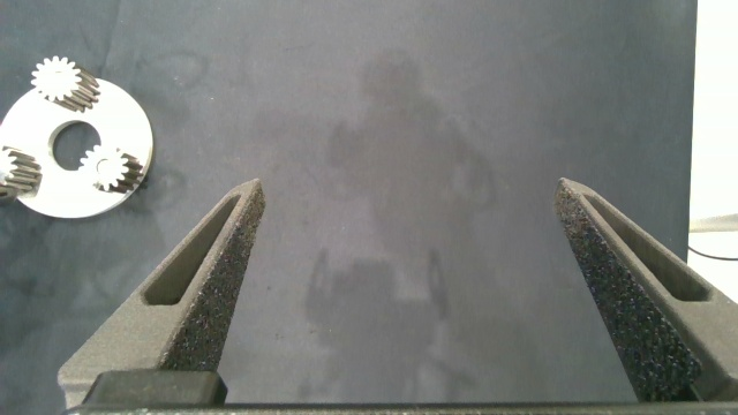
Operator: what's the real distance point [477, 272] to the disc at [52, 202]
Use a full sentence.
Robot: Measured in 3D, the distance from point [477, 272] to the disc at [52, 202] is 0.410 metres.
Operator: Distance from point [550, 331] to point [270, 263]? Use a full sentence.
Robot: Point [270, 263] and point [550, 331] are 0.279 metres apart.
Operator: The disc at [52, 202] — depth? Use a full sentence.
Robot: Measured from the camera, the disc at [52, 202] is 0.349 metres away.
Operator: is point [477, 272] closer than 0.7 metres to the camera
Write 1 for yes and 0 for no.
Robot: 1
